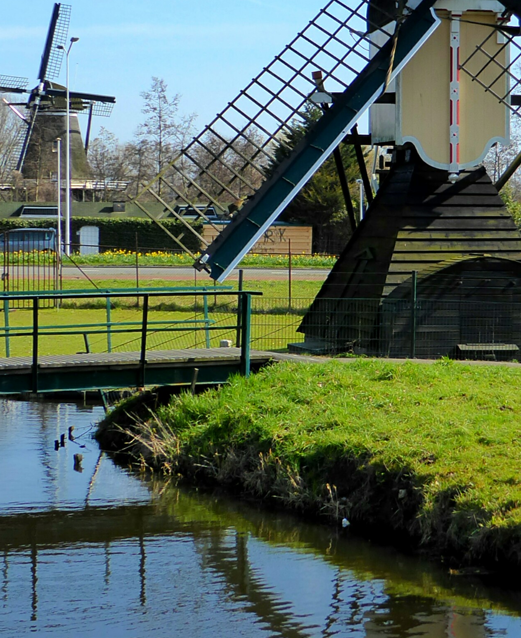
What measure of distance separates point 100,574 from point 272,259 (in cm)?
3521

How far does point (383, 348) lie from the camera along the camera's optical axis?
58.0 feet

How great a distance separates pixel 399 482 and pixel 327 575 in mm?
1661

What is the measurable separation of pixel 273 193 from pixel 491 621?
9434 millimetres

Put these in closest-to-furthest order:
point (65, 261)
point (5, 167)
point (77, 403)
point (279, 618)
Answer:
1. point (279, 618)
2. point (77, 403)
3. point (65, 261)
4. point (5, 167)

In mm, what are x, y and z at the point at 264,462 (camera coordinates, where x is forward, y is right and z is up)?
(13373, 56, -1583)

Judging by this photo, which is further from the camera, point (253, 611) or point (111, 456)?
point (111, 456)

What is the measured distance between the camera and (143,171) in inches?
2935

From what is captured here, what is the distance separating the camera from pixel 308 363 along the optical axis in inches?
660

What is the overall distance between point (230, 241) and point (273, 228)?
36402 mm

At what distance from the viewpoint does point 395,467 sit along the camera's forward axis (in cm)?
1189

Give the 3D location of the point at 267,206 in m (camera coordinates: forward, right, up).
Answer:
(17.21, 0.10, 1.63)

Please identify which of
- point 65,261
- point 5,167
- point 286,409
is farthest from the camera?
point 5,167

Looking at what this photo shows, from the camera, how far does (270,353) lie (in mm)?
17694

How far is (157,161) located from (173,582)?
63.6 metres

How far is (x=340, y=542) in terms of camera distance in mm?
11549

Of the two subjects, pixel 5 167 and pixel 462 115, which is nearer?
pixel 462 115

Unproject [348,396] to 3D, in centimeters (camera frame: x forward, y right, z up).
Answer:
(1454, 108, -94)

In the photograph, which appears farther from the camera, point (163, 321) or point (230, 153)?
point (163, 321)

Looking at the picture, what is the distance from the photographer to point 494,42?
18.0 meters

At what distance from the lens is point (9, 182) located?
7527cm

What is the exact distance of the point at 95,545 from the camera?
1168 cm

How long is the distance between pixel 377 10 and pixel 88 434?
7656mm
